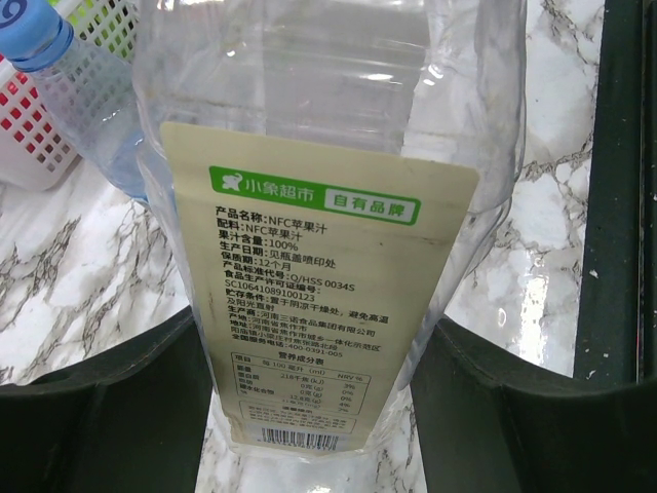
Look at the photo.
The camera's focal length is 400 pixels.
Estimate how far from the lens point [272, 74] is. Answer: ~0.062m
Point [40, 59] — depth? Answer: ~0.178m
Straight-line distance, point [301, 302] to point [270, 256]? Answer: ~0.014m
Give the depth of point [234, 129] relative to the camera. Answer: ~0.062m
How far does point [270, 256] lie from the point of view of this shot? Answer: ~0.079m
